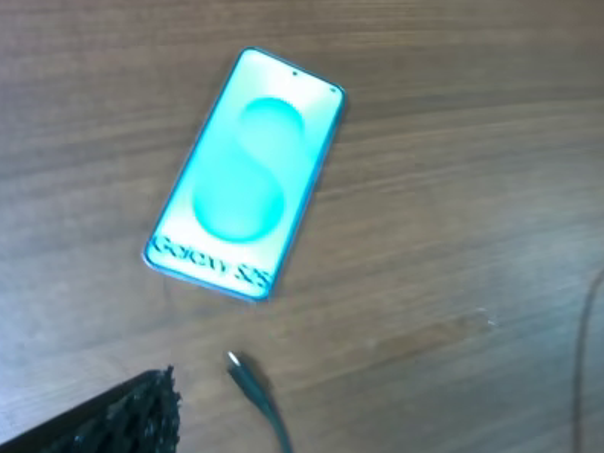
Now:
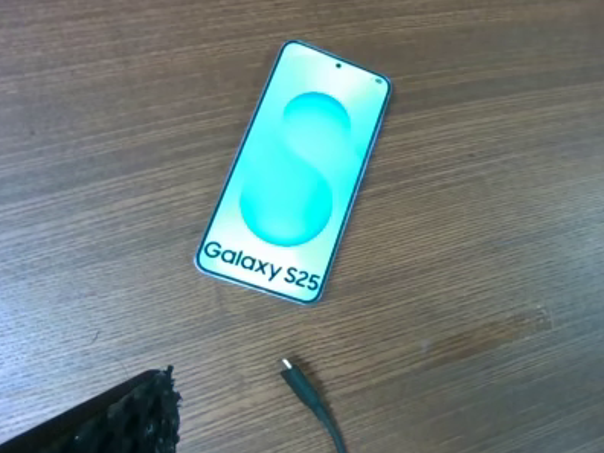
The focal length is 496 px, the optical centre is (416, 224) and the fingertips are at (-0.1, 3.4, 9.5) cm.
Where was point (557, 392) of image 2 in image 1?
[499, 392]
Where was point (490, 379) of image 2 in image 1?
[435, 378]
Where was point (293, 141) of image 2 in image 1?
[248, 142]
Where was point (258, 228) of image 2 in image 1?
[210, 224]
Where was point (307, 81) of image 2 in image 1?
[263, 86]
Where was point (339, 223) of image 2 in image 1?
[291, 223]
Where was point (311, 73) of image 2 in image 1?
[268, 79]
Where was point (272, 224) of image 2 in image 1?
[224, 222]
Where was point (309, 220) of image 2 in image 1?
[261, 218]
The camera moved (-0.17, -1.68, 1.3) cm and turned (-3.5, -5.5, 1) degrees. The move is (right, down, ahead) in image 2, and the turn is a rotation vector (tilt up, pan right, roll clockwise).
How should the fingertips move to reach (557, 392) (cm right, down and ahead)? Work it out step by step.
Same point in image 1: (499, 392)
Lens distortion: small
Corrected for the turn = (499, 392) rotated by (3.5, 5.5, -1) degrees = (550, 360)
Shift in y = 360 − 392 = -32 px
Pixels from centre = 360 − 224 = 136 px
Depth = (focal length × move down − pixels from centre × move ahead) / shift = (496 × (-1.68) − 136 × 1.3) / (-32) = (-833.28 − 176.8) / (-32) = -1010.08 / (-32) = 31.6 cm
Right of the camera ≈ 9.1 cm
Down from the camera ≈ 10.8 cm
Offset = (right, down, depth) − fingertips = (9.1, 10.8, 31.6) − (-0.1, 3.4, 9.5) = (9.2, 7.4, 22.1) cm
Between the fingers? no
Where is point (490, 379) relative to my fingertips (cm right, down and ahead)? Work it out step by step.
Same point in image 1: (435, 378)
Lens distortion: small
Corrected for the turn = (435, 378) rotated by (3.5, 5.5, -1) degrees = (485, 346)
Shift in y = 346 − 379 = -33 px
Pixels from centre = 346 − 224 = 122 px
Depth = (focal length × move down − pixels from centre × move ahead) / shift = (496 × (-1.68) − 122 × 1.3) / (-33) = (-833.28 − 158.6) / (-33) = -991.88 / (-33) = 30.1 cm
Right of the camera = (x − centre x) × depth / focal length = (490 − 416) × 30.1 / 496 = 4.5 cm
Down from the camera = (y − centre y) × depth / focal length = (379 − 224) × 30.1 / 496 = 9.4 cm
Offset = (right, down, depth) − fingertips = (4.5, 9.4, 30.1) − (-0.1, 3.4, 9.5) = (4.6, 6.0, 20.6) cm
Between the fingers? no
